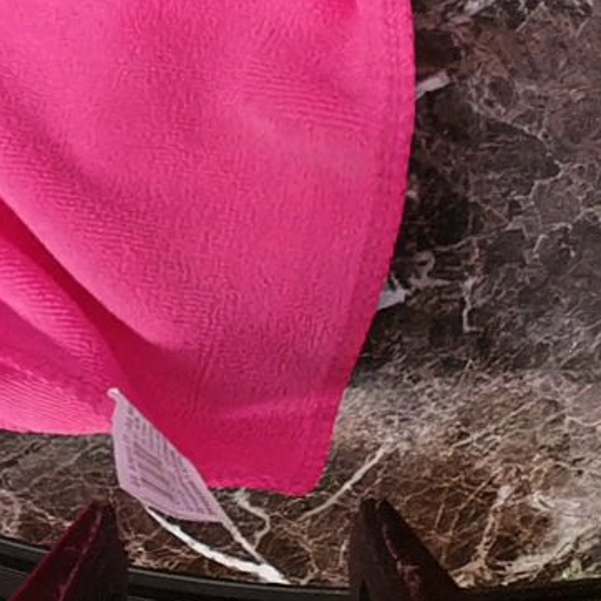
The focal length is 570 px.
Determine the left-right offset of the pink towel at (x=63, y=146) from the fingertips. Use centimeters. left: 4.0 centimeters
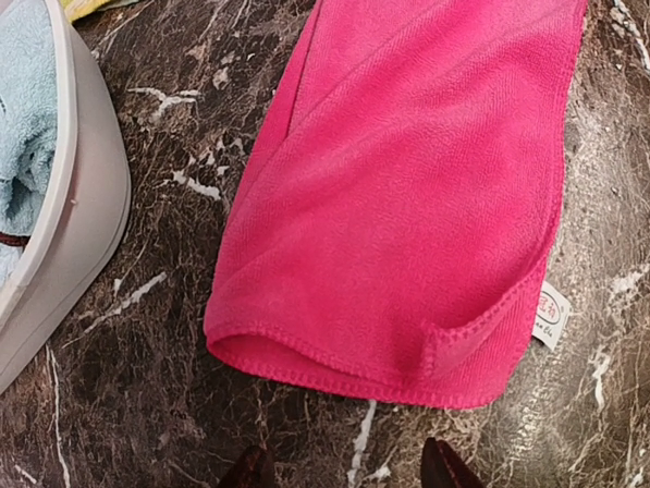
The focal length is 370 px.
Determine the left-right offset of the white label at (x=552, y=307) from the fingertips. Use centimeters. right: 9.6 centimeters
